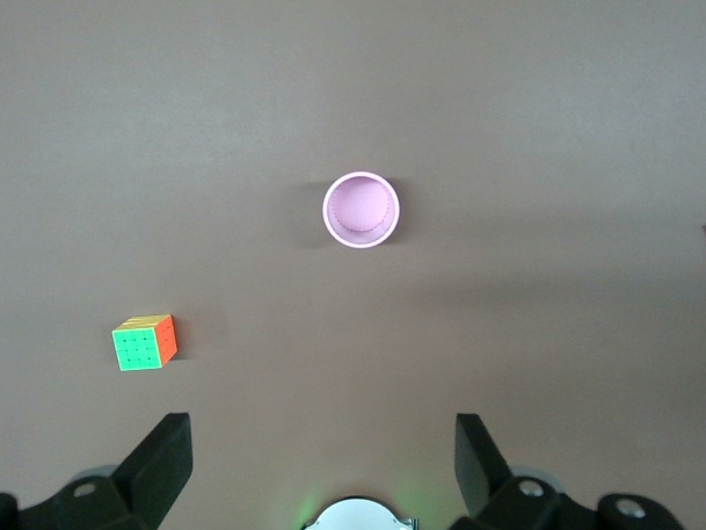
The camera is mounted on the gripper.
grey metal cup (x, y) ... no grey metal cup visible
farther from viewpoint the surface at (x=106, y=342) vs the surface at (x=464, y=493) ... surface at (x=106, y=342)
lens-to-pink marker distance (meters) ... not in view
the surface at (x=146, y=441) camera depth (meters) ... 0.13
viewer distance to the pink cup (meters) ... 0.62
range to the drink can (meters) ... not in view
